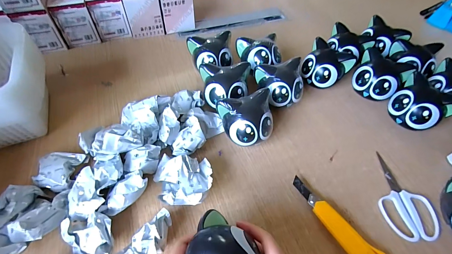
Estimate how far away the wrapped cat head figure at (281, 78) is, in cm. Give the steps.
Edges: (279, 63), (278, 107)
True size ≈ 9.2 cm
Size in the image = √((279 − 278)² + (107 − 63)²) = 44 px
Focal length ≈ 250 px
Distance from the camera = focal length × true size ÷ size in the image = 250 × 9.2 ÷ 44 = 52.3 cm
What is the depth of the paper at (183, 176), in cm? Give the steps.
Edges: (153, 179), (212, 179)
True size ≈ 9.6 cm
Size in the image = 212 − 153 = 59 px
Distance from the camera = focal length × true size ÷ size in the image = 250 × 9.6 ÷ 59 = 40.7 cm
